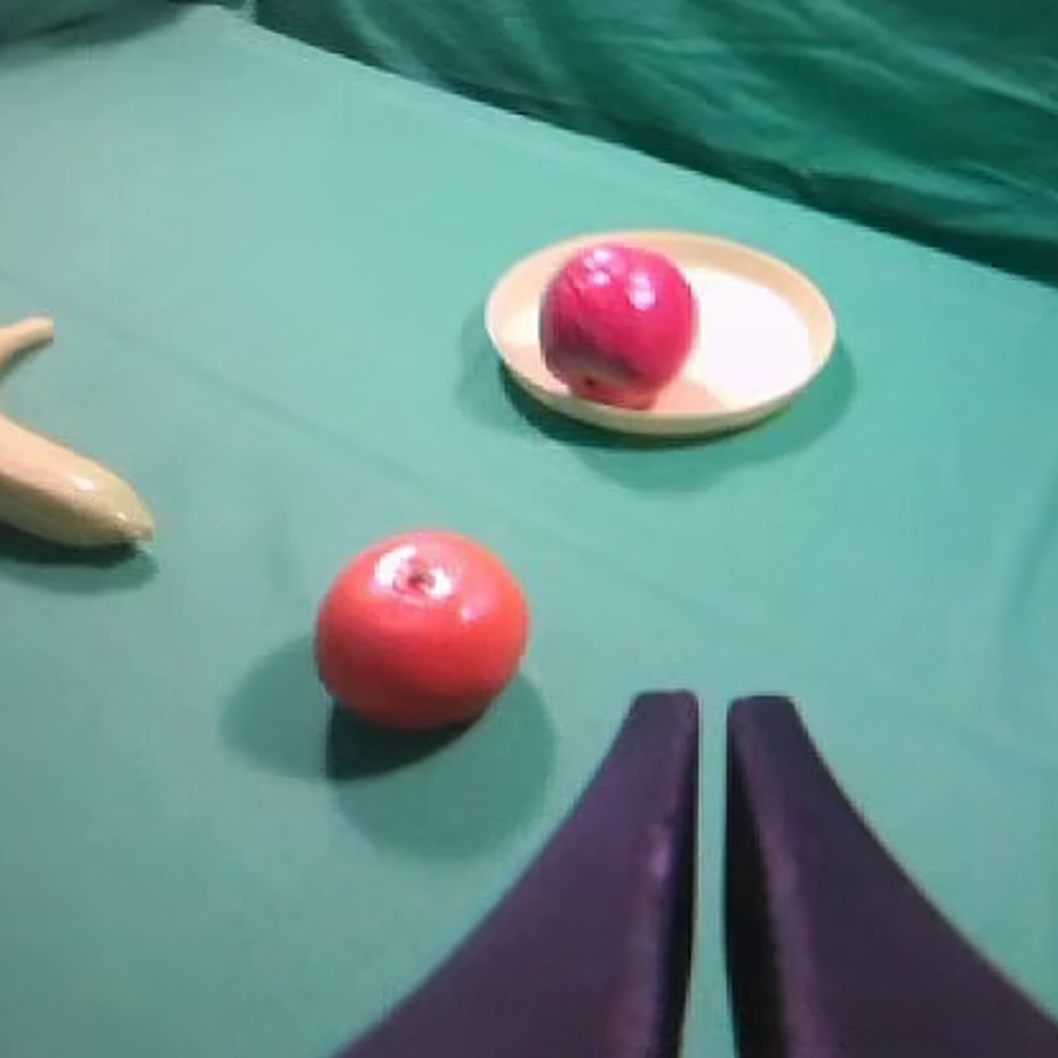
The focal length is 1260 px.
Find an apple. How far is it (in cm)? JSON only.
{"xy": [427, 618], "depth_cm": 44.2}
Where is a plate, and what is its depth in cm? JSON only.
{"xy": [766, 337], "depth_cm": 68.5}
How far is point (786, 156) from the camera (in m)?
0.849
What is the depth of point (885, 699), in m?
0.494
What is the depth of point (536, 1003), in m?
0.070
